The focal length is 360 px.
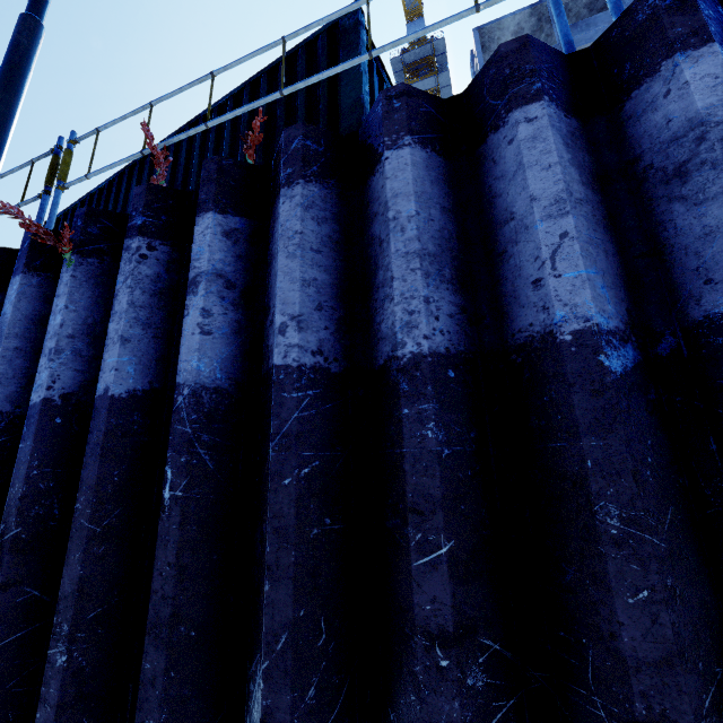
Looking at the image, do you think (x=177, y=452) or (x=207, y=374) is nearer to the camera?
(x=177, y=452)

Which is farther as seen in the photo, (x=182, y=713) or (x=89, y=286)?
(x=89, y=286)

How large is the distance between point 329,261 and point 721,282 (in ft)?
4.27

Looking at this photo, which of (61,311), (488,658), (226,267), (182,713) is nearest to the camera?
(488,658)

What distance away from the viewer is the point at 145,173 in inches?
186

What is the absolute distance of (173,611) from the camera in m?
1.30

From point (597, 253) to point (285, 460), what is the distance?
1.25 m

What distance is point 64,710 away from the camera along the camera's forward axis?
1.36 m

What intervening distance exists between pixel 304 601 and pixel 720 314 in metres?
1.51

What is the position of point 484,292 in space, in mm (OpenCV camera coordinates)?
(458, -260, 1351)

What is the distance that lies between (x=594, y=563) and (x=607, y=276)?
0.84 meters

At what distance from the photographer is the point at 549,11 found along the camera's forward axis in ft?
68.2

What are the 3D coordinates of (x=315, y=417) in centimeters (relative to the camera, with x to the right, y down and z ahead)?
(-17, 21, 135)

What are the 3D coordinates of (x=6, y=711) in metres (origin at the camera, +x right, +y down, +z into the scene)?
(-1.50, 1.48, 1.53)

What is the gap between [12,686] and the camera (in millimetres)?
1556

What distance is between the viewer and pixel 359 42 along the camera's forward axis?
3.24m

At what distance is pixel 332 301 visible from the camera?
1523mm

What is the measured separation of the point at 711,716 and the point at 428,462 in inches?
31.9

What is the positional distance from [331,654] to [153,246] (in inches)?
80.8

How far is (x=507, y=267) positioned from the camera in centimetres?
129

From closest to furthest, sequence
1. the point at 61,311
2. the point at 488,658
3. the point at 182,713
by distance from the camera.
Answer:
the point at 488,658, the point at 182,713, the point at 61,311

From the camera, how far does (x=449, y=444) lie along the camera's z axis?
45.1 inches

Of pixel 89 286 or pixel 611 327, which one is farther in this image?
pixel 89 286
